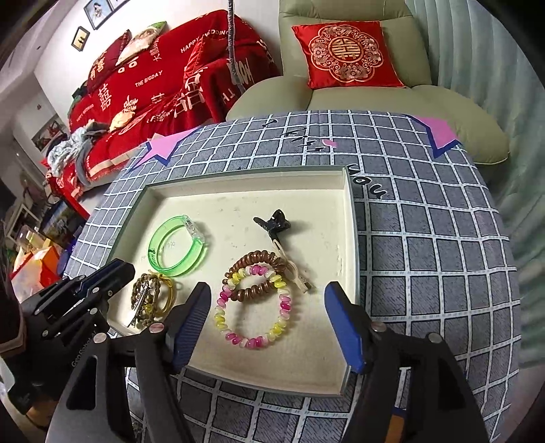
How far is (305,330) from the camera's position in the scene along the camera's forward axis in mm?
159

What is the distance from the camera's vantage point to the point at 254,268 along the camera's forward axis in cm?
17.6

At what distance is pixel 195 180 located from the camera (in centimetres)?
26.1

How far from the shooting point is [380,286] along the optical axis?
163mm

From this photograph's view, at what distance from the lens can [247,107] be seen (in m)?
0.56

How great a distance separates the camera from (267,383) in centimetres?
13.9

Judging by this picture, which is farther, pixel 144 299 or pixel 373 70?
pixel 373 70

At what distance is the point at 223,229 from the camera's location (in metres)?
0.23

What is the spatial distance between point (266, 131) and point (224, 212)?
181mm

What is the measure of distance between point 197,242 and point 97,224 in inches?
12.14

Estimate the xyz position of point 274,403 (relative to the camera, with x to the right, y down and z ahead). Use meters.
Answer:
(0.006, 0.139, 0.129)

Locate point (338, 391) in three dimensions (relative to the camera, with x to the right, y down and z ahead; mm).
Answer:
(47, 104, 103)

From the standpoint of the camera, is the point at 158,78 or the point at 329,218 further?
the point at 158,78

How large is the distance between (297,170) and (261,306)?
14.4cm

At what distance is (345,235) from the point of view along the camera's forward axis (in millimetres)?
196

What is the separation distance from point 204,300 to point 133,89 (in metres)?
1.91

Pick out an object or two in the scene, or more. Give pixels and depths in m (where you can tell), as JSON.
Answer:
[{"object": "green bangle", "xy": [177, 247]}, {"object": "pale clip", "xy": [290, 269], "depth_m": 0.183}, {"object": "brown coil tie", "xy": [254, 276]}, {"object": "checked cloth", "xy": [426, 259], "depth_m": 0.162}, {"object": "braided band", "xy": [152, 300]}, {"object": "shallow white tray", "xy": [351, 218], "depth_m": 0.175}]

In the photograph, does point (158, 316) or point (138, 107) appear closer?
point (158, 316)
